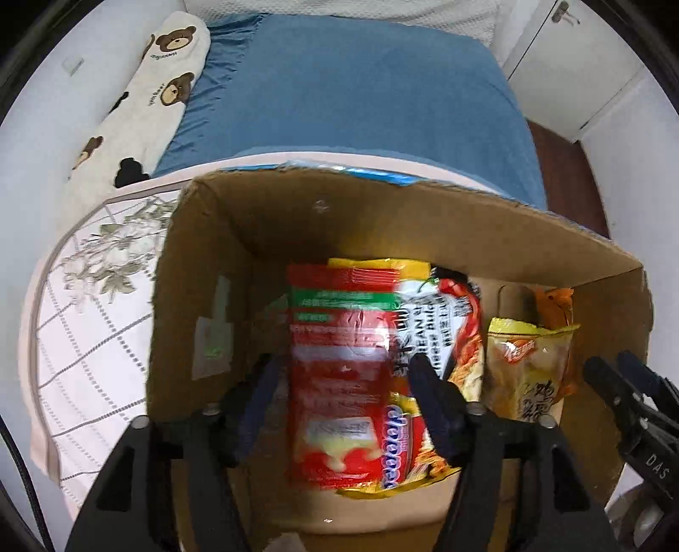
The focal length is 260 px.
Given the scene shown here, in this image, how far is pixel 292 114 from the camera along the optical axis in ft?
1.920

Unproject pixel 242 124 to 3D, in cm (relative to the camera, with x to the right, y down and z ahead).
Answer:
(-27.3, -45.0, 57.9)

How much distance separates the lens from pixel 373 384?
137mm

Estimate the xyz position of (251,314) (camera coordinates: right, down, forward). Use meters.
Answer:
(-0.060, 0.018, 0.166)

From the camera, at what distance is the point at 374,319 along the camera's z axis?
0.479ft

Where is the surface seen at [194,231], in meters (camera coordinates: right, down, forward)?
(-0.059, -0.022, 0.091)

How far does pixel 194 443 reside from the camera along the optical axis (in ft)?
0.180

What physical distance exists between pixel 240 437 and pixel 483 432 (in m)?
0.072

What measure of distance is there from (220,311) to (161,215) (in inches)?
5.87

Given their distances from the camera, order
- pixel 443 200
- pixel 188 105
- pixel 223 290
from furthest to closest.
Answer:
pixel 188 105, pixel 223 290, pixel 443 200

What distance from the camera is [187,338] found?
0.312 ft

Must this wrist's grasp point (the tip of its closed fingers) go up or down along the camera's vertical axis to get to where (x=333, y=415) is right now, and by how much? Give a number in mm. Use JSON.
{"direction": "down", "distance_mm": 36}

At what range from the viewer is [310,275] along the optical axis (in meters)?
0.151

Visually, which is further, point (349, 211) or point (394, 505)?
point (394, 505)

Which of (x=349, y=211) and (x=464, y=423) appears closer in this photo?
(x=464, y=423)

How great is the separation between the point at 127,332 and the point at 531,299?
1.129 ft

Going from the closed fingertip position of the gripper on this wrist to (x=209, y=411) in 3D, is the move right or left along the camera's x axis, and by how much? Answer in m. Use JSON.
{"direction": "left", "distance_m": 0.043}

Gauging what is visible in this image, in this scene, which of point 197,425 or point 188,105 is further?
point 188,105

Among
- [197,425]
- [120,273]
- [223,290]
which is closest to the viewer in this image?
[197,425]

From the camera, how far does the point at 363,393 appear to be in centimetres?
13.6

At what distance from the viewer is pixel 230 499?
0.042 m

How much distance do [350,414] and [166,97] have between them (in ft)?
3.242

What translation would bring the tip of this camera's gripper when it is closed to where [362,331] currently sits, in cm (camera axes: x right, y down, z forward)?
(1.2, -1.0, 1.3)

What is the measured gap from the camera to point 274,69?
60.9 cm

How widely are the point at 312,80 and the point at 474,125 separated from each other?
50.6cm

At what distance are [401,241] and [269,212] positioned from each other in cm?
6.9

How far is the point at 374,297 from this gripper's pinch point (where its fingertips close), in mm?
40
